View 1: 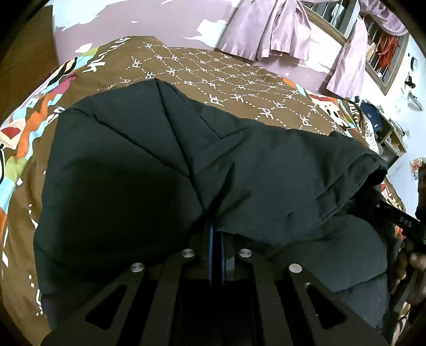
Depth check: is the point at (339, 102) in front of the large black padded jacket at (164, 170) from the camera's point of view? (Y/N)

N

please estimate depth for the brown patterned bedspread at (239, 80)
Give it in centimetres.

46.5

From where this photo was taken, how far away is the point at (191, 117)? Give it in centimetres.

13.0

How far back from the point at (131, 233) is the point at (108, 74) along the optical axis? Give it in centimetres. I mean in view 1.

20.0

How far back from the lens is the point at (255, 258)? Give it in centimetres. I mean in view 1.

7.1

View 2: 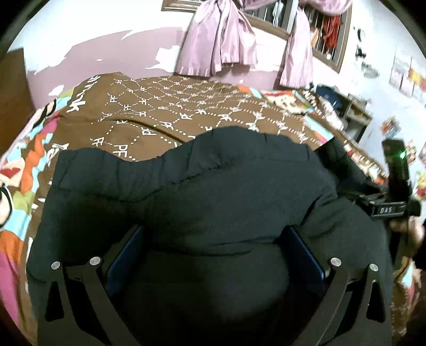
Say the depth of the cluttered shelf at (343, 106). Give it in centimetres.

98.9

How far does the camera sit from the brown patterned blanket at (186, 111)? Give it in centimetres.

40.4

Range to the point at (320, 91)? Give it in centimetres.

107.7

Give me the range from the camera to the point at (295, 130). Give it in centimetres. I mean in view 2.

41.9

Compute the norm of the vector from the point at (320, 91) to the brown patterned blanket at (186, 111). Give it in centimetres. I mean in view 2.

139.0

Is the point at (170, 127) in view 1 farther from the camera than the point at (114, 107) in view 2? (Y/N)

N

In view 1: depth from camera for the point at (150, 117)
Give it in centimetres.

12.8

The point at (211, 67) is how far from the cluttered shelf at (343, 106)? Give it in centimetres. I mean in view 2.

119.3

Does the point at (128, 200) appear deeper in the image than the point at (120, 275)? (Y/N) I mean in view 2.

Y

